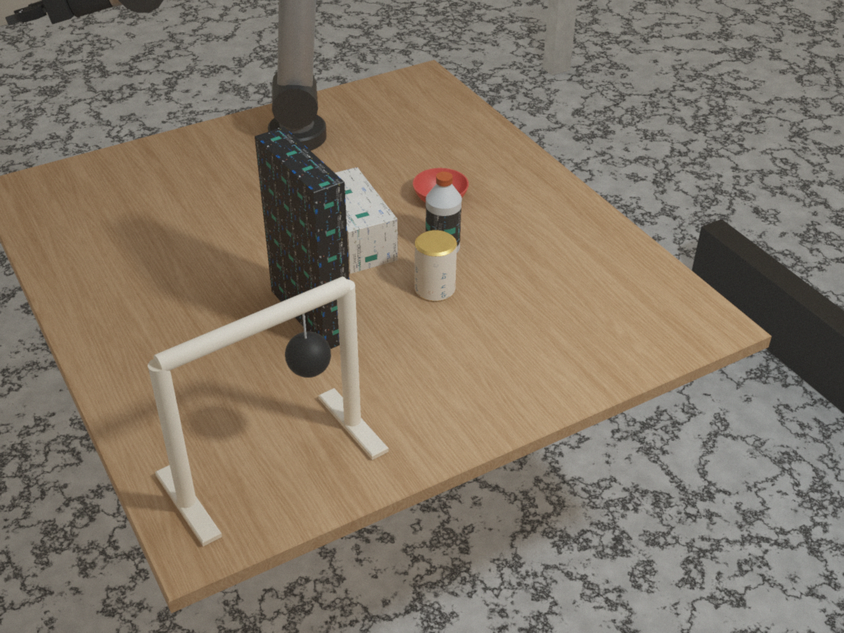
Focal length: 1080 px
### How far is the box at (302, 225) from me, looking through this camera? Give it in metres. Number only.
1.71

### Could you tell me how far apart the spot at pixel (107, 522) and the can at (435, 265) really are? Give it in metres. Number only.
1.32

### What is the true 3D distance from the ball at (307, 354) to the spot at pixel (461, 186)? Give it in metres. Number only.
0.77

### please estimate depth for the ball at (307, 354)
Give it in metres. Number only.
1.52

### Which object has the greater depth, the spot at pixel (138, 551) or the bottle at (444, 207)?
spot at pixel (138, 551)

